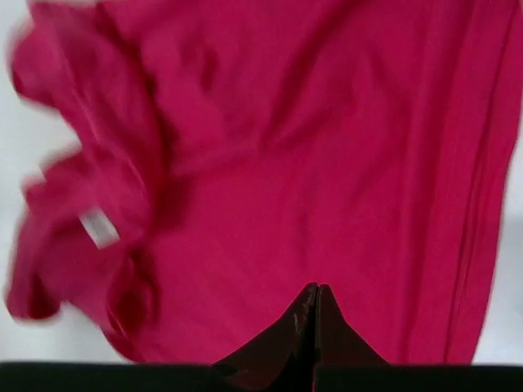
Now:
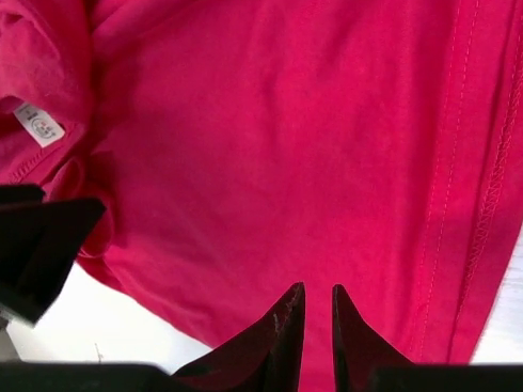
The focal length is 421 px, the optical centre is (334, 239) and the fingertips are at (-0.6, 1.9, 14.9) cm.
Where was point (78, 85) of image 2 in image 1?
[149, 206]
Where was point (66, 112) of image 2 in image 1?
[136, 223]
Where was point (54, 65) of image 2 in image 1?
[139, 193]
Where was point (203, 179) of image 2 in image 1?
[240, 280]
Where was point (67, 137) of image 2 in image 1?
[125, 239]
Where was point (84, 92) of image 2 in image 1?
[151, 210]
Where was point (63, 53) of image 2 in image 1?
[146, 185]
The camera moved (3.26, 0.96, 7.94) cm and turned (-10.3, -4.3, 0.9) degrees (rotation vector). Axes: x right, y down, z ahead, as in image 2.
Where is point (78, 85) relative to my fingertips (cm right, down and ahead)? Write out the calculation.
Match in image 1: (149, 206)
Lens distortion: small
Corrected for the turn = (149, 206) rotated by (10.3, 4.3, -0.9) degrees = (180, 133)
Parallax in x = 180 - 78 = 102 px
Pixels from centre = 180 - 334 = -154 px
Depth = (focal length × move right - pixels from centre × move ahead) / parallax = (421 × 3.26 - (-154) × 7.94) / 102 = (1372.46 - (-1222.76)) / 102 = 2595.22 / 102 = 25.4 cm
Right of the camera ≈ -15.7 cm
Down from the camera ≈ -9.4 cm
From the fingertips = (right, down, depth) - fingertips = (-15.7, -9.4, 25.4) - (-0.6, 1.9, 14.9) = (-15.1, -11.3, 10.5) cm
Between the fingers? no
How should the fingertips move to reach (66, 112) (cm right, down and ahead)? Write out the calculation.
Match in image 1: (136, 223)
Lens distortion: small
Corrected for the turn = (136, 223) rotated by (10.3, 4.3, -0.9) degrees = (169, 150)
Parallax in x = 169 - 66 = 103 px
Pixels from centre = 169 - 334 = -165 px
Depth = (focal length × move right - pixels from centre × move ahead) / parallax = (421 × 3.26 - (-165) × 7.94) / 103 = (1372.46 - (-1310.1)) / 103 = 2682.56 / 103 = 26.0 cm
Right of the camera ≈ -16.8 cm
Down from the camera ≈ -7.9 cm
From the fingertips = (right, down, depth) - fingertips = (-16.8, -7.9, 26.0) - (-0.6, 1.9, 14.9) = (-16.2, -9.8, 11.1) cm
Between the fingers? no
